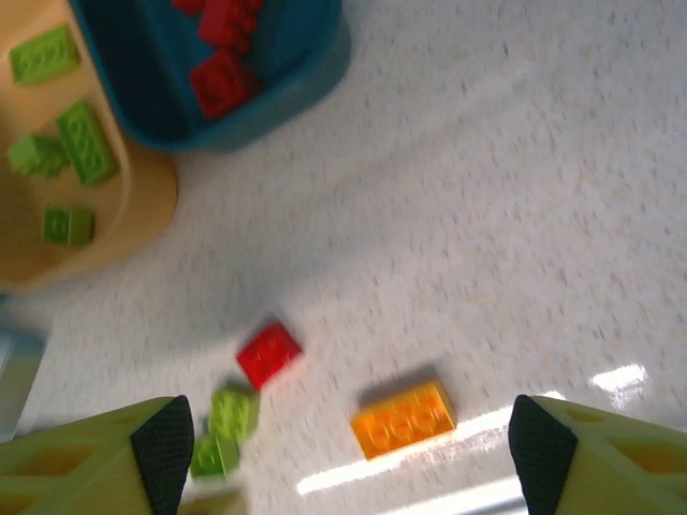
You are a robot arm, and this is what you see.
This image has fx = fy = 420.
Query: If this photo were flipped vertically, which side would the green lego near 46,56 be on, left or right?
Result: left
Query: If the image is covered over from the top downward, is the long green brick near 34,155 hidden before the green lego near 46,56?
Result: no
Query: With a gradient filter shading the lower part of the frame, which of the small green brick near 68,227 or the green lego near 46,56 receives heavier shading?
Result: the small green brick
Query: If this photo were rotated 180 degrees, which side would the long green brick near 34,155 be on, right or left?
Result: right
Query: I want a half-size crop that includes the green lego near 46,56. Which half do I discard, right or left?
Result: right
